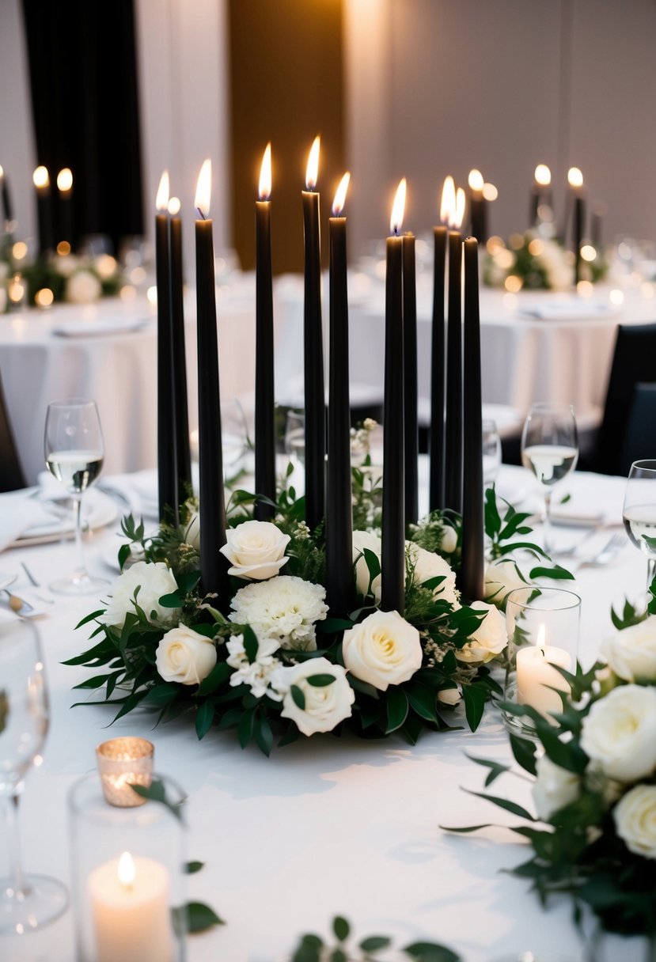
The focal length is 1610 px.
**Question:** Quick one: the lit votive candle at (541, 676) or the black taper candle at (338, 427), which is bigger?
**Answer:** black taper candle

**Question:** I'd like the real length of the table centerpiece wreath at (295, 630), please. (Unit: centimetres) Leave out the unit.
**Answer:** 37.0

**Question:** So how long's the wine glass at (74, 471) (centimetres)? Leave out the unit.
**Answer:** 18.2

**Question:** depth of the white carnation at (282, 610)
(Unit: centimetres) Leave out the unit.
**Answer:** 114.4

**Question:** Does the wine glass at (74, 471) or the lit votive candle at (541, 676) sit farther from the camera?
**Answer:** wine glass

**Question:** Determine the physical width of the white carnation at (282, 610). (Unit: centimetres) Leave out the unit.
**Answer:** 6.7

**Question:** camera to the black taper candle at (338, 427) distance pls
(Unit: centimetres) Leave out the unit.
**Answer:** 114.0

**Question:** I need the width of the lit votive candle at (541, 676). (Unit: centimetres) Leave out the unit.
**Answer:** 3.7

